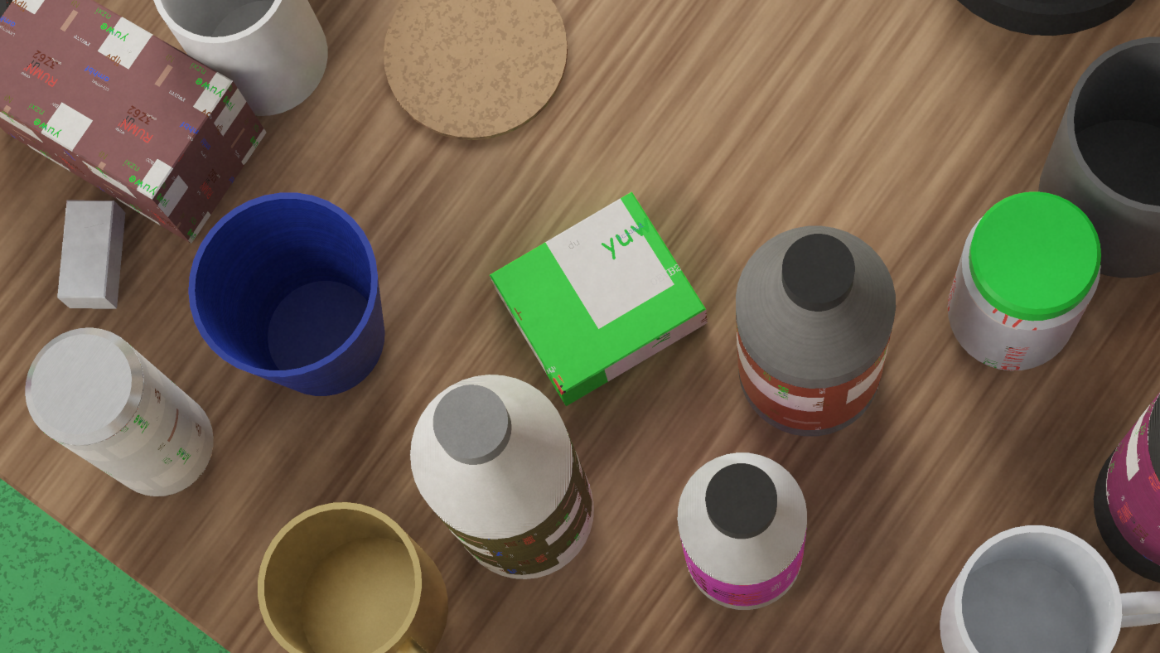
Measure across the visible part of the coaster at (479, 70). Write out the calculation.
Actual size ≈ 9.2 cm
Opposite edges: (385, 70), (564, 70)
Apparent size = 564 − 385 = 179 px
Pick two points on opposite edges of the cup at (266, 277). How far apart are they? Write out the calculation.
Actual size ≈ 9.2 cm
Opposite edges: (197, 251), (383, 323)
Apparent size = √((383 − 197)² + (323 − 251)²) = 199 px
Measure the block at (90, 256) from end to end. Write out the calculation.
Actual size ≈ 5.4 cm
Opposite edges: (86, 307), (96, 201)
Apparent size = √((96 − 86)² + (307 − 201)²) = 106 px
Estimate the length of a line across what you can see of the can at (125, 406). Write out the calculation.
Actual size ≈ 5.1 cm
Opposite edges: (83, 459), (156, 368)
Apparent size = √((156 − 83)² + (459 − 368)²) = 117 px
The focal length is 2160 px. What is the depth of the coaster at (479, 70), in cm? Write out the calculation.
Depth = focal length × actual size ÷ apparent size = 2160 × 9.2 ÷ 179 = 111.0 cm
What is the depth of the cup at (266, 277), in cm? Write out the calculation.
Depth = focal length × actual size ÷ apparent size = 2160 × 9.2 ÷ 199 = 99.9 cm
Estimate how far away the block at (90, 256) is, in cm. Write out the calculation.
Depth = focal length × actual size ÷ apparent size = 2160 × 5.4 ÷ 106 = 110.0 cm
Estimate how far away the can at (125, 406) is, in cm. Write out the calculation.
Depth = focal length × actual size ÷ apparent size = 2160 × 5.1 ÷ 117 = 94.2 cm
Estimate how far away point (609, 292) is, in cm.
104.6
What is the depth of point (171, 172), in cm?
103.2
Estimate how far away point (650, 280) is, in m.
1.046
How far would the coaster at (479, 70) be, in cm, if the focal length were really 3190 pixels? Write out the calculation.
Depth = focal length × actual size ÷ apparent size = 3190 × 9.2 ÷ 179 = 164.0 cm
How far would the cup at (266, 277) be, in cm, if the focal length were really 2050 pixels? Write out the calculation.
Depth = focal length × actual size ÷ apparent size = 2050 × 9.2 ÷ 199 = 94.8 cm
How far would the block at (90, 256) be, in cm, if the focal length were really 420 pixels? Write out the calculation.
Depth = focal length × actual size ÷ apparent size = 420 × 5.4 ÷ 106 = 21.4 cm
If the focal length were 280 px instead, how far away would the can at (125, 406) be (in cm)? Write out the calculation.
Depth = focal length × actual size ÷ apparent size = 280 × 5.1 ÷ 117 = 12.2 cm
